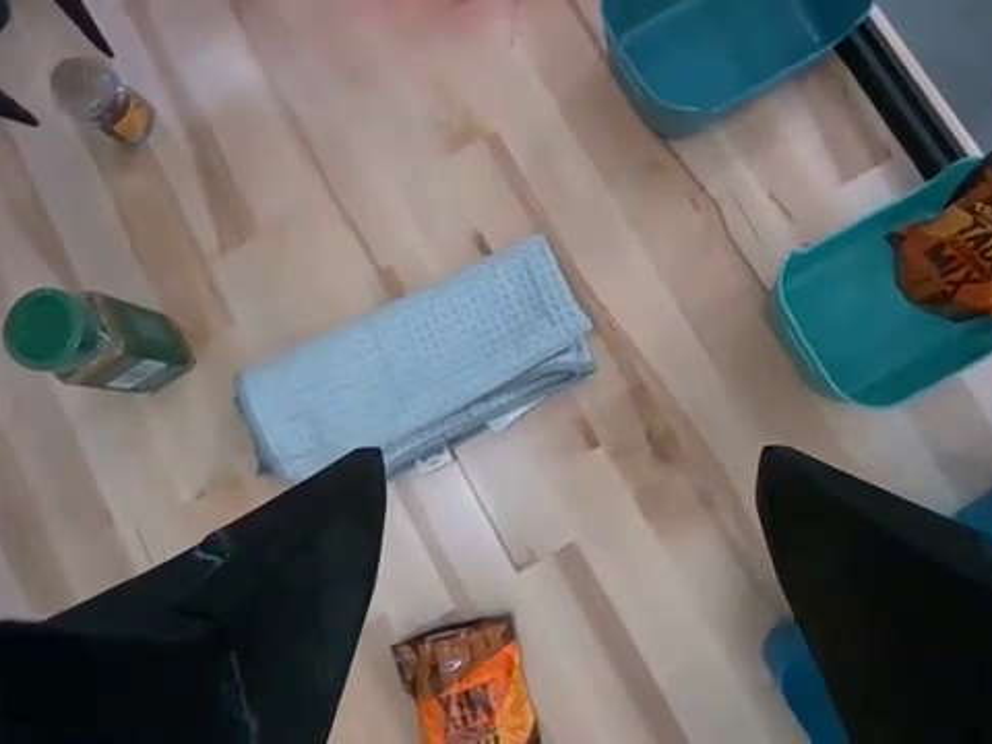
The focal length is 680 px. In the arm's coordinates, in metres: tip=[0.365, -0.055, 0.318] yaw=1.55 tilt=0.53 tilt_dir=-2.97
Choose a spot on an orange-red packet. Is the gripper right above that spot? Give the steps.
Orange-red packet: at (990, 244)
Where the gripper would land: (596, 478)
Gap right in the image ≈ 0.211 m
Gap up in the image ≈ 0.122 m
Image right, in the arm's axes = (cos(yaw), sin(yaw)) = (cos(1.55), sin(1.55)) = (0.021, 1.000)
Image up, in the arm's axes = (-sin(yaw), cos(yaw)) = (-1.000, 0.021)
Move = gap right × image right + gap up × image up = 0.211 × (0.021, 1.000) + 0.122 × (-1.000, 0.021) = (-0.118, 0.214) m
Target = tip + move = (0.365, -0.055) + (-0.118, 0.214) = (0.247, 0.159) m
Length of the move = √((-0.118)² + 0.214²) = 0.244 m
Lined up (within 0.02 m)? 0.244 ≥ 0.02, so no
